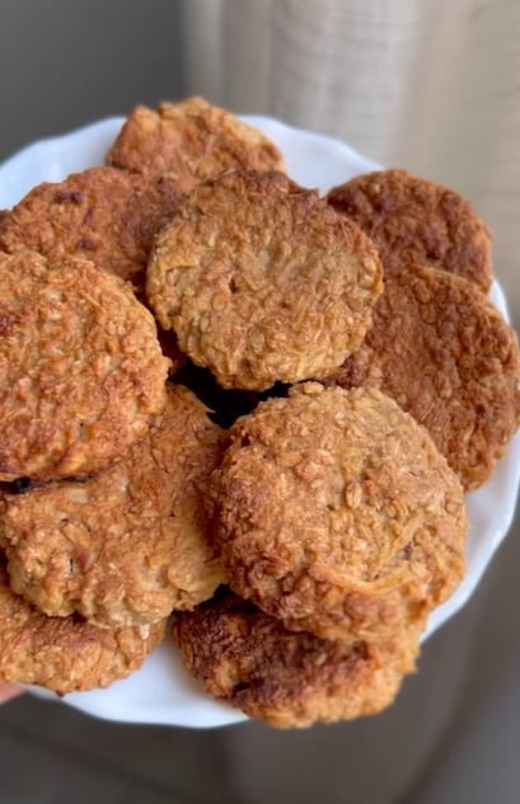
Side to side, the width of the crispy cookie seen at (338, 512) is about 72 mm.
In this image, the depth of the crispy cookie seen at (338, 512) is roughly 368 mm.
